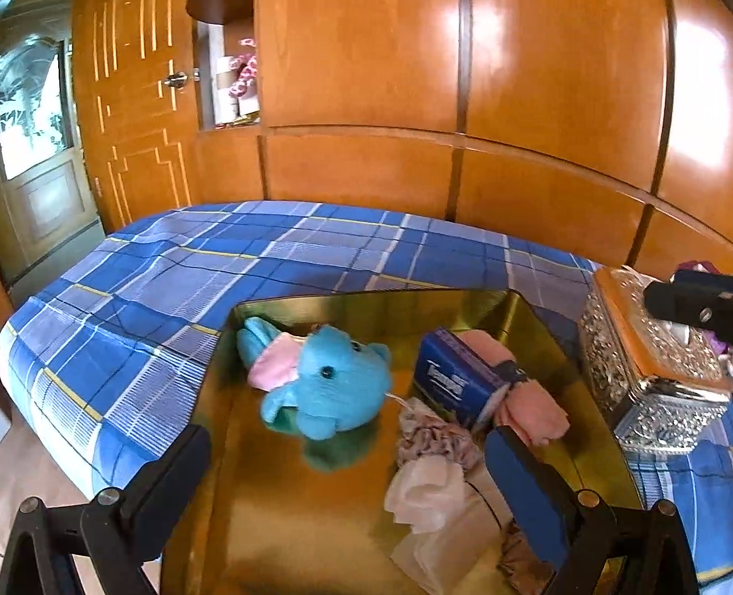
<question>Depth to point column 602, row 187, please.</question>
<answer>Maybe 44.8 centimetres.</answer>
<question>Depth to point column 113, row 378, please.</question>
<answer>Maybe 25.8 centimetres.</answer>
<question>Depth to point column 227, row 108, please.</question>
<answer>Maybe 91.3 centimetres.</answer>
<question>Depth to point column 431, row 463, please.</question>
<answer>Maybe 17.1 centimetres.</answer>
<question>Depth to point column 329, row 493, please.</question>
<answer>Maybe 19.1 centimetres.</answer>
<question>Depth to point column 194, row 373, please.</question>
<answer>Maybe 27.2 centimetres.</answer>
